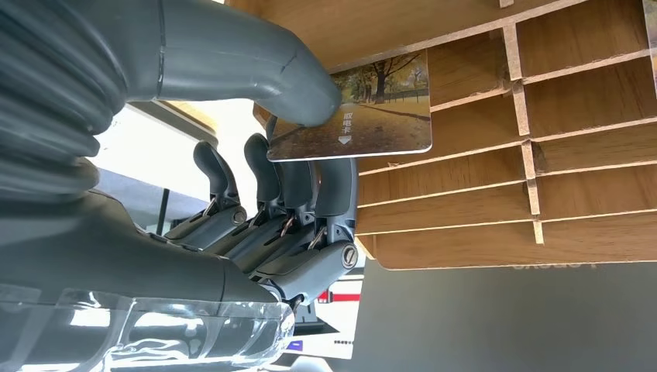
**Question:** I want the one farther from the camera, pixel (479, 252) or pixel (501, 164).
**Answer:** Pixel (479, 252).

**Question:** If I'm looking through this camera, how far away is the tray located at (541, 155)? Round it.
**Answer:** 0.15 meters.

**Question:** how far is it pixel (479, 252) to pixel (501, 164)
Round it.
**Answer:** 0.07 meters.

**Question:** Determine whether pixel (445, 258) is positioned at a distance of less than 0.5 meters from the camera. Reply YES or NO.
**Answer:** YES.

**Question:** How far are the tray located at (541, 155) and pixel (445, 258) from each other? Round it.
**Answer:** 0.09 meters.

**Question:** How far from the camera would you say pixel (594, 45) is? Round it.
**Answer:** 0.11 meters.

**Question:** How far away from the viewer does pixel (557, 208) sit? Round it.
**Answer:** 0.16 meters.

